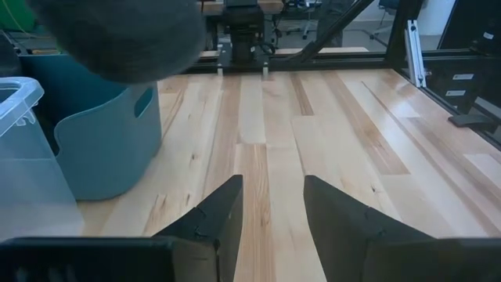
Q1. Estimate how much forward motion is left before the fingertips draw level with the teal bin at (98, 113).
A1. Roughly 0.128 meters.

Q2. so is the teal bin at (98, 113) left of the tool tip or what
(Y/N)
A2. Y.

